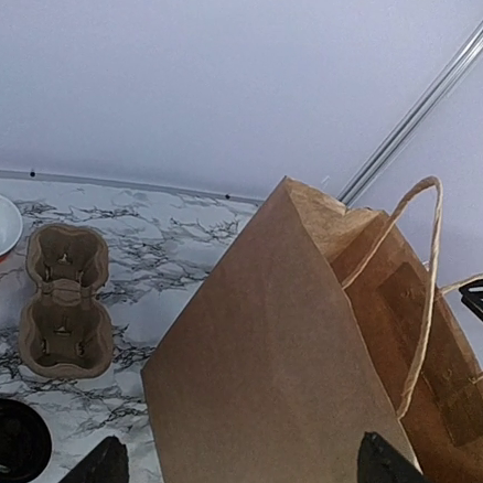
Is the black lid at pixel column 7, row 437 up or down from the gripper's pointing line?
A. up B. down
B. down
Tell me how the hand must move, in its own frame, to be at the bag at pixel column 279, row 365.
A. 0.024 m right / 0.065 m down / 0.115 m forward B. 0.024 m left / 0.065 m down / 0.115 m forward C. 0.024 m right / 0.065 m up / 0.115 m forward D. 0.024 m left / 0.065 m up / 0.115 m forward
A. 0.024 m right / 0.065 m down / 0.115 m forward
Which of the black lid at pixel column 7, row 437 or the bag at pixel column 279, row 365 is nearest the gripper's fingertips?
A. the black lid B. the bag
B. the bag
